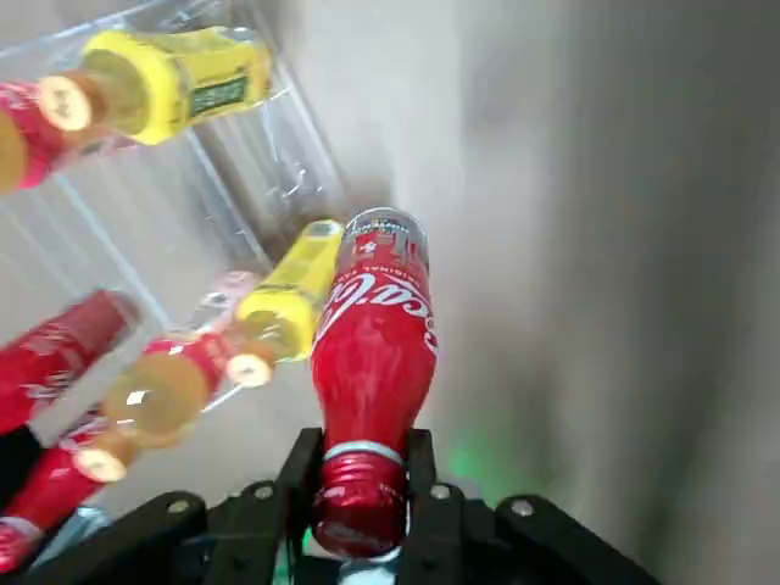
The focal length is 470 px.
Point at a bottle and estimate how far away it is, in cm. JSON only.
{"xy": [148, 85], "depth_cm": 28.9}
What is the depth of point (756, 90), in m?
0.374
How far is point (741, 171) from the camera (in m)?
0.406
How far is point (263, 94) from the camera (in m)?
0.435
